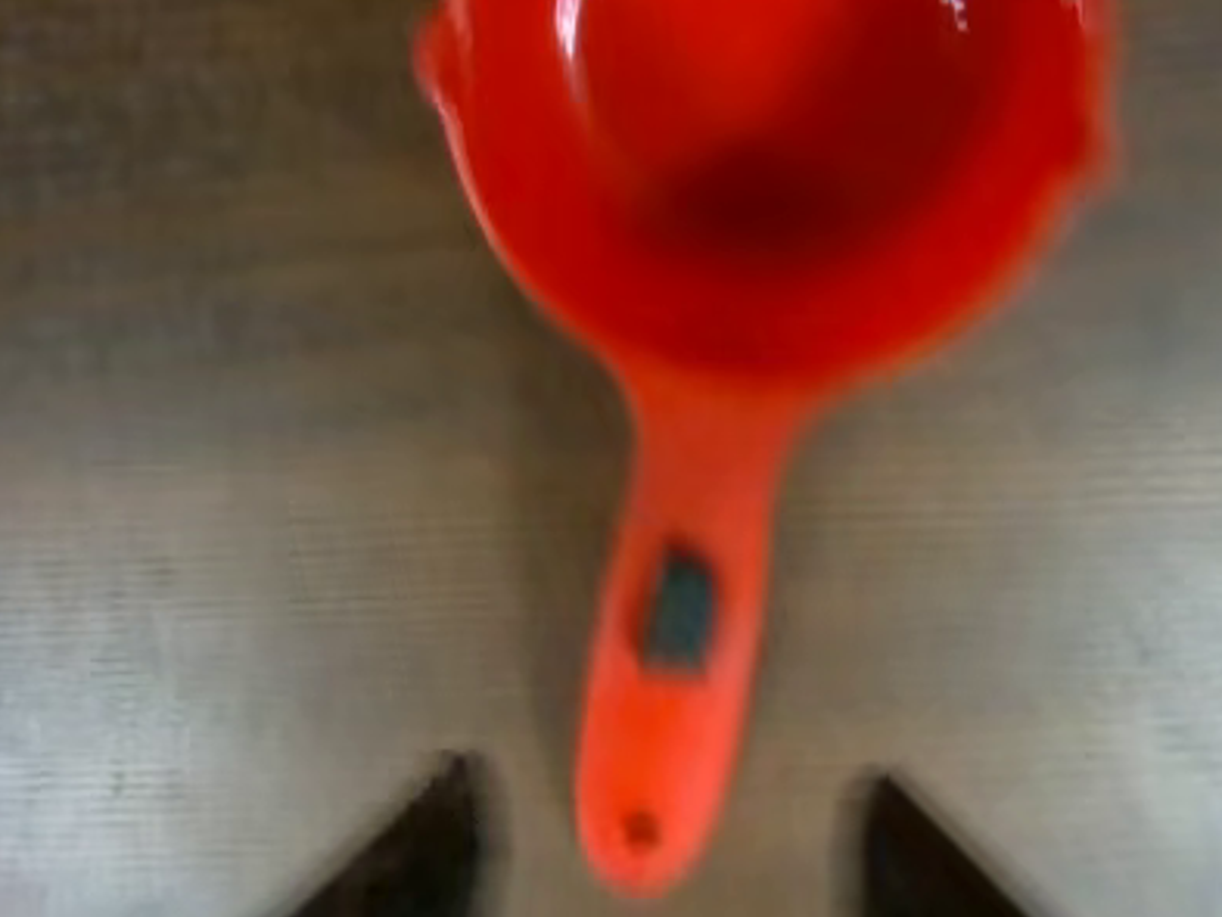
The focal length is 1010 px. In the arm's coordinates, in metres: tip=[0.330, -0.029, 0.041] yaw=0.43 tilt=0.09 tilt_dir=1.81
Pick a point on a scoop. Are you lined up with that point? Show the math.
Scoop: at (766, 91)
Going straight down, the gripper lands at: (676, 647)
Error right in the image ≈ 0.009 m
Error up in the image ≈ 0.064 m
Image right, in the arm's axes = (cos(yaw), sin(yaw)) = (cos(0.43), sin(0.43)) = (0.909, 0.417)
Image up, in the arm's axes = (-sin(yaw), cos(yaw)) = (-0.417, 0.909)
Move = error right · image right + error up · image up = 0.009 · (0.909, 0.417) + 0.064 · (-0.417, 0.909) = (-0.019, 0.062) m
Target = tip + move = (0.330, -0.029) + (-0.019, 0.062) = (0.311, 0.033) m
Distance to move = √((-0.019)² + 0.062²) = 0.065 m
Lined up (within 0.02 m)? 0.065 ≥ 0.02, so no
